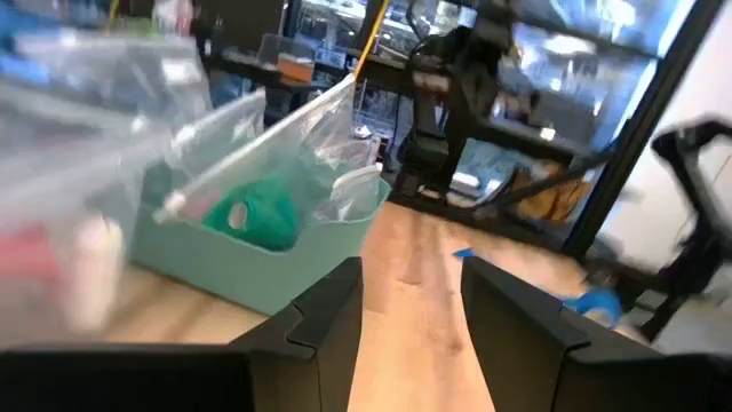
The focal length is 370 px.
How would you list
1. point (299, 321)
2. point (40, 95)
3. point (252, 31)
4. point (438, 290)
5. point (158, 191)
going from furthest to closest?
point (252, 31) → point (438, 290) → point (158, 191) → point (40, 95) → point (299, 321)

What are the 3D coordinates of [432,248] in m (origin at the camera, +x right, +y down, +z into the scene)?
(0.100, 0.062, 0.583)

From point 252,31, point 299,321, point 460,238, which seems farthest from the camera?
point 252,31

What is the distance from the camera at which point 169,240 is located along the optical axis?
32.8cm

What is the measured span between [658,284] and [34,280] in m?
0.944

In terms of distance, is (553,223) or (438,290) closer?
(438,290)

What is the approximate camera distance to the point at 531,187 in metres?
0.795

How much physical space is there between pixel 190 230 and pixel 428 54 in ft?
1.282

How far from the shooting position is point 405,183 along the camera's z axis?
75.9cm

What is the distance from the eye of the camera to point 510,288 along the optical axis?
8.0 centimetres

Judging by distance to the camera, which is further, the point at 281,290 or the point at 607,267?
the point at 607,267

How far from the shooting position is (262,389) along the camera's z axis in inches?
1.54

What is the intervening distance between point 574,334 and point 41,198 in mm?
217

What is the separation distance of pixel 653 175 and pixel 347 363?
11.322 feet

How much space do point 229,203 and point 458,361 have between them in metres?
0.262

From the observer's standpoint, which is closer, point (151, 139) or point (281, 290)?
point (151, 139)

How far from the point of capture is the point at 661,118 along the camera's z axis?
24.82 inches

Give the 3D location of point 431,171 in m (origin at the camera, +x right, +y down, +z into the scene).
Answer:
(0.126, -0.078, 0.750)

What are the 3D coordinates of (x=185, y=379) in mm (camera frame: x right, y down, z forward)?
(-18, 16, 35)

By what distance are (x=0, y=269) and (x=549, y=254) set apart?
29.95 inches

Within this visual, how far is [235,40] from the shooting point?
2771mm

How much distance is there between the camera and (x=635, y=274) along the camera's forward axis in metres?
0.739

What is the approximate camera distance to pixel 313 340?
0.060 m
